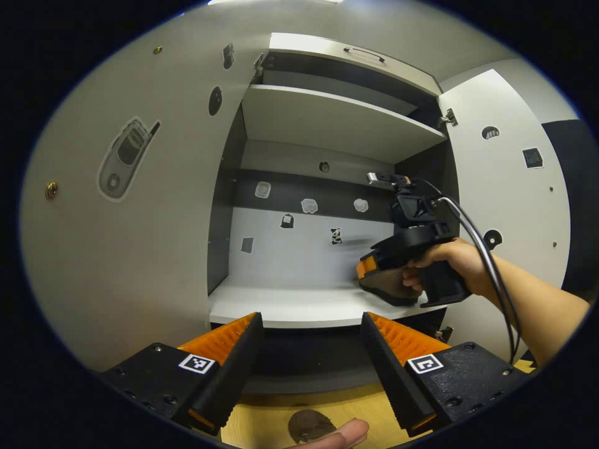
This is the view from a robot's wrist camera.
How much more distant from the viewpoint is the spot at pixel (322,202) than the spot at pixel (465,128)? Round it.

approximately 26 cm

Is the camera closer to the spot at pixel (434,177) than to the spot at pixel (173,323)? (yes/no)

no

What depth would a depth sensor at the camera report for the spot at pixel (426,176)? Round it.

approximately 43 cm

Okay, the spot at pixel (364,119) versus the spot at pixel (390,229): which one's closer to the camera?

the spot at pixel (364,119)

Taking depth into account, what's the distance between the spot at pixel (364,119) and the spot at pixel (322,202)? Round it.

approximately 27 cm

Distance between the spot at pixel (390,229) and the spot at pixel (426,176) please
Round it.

approximately 21 cm

